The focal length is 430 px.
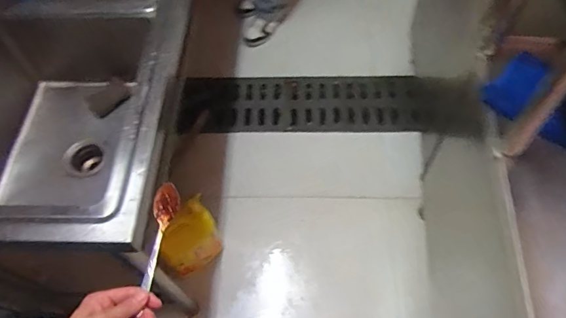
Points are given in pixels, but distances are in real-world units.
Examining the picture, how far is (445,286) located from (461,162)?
1.339ft

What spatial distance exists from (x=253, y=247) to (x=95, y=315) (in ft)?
3.437

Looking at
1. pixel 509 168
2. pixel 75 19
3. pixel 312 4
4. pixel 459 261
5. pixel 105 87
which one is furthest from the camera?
pixel 312 4

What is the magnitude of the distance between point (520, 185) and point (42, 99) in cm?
116.8

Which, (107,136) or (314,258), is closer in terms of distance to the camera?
(107,136)

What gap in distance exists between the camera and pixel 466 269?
4.442 feet

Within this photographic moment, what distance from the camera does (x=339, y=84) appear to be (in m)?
1.801

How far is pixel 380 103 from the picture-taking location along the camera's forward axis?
174.5 centimetres

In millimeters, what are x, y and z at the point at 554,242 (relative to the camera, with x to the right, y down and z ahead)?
(441, 136, 696)

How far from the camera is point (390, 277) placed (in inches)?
56.43

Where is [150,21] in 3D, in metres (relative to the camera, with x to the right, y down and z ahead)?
(-0.323, -0.336, 1.042)

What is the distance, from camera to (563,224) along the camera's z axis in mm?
716

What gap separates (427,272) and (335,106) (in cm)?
74.3

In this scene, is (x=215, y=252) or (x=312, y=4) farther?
(x=312, y=4)

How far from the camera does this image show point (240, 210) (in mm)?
1613

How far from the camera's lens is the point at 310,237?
152.6 centimetres

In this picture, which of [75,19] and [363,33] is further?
[363,33]

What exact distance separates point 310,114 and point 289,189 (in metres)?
0.333

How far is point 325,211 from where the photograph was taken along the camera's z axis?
5.160ft

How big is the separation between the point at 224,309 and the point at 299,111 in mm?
832

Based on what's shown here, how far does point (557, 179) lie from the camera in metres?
0.762

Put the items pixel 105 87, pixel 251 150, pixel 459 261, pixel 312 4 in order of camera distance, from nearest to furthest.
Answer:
pixel 105 87 < pixel 459 261 < pixel 251 150 < pixel 312 4

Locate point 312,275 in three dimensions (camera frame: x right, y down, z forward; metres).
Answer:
(0.102, 0.398, 1.458)
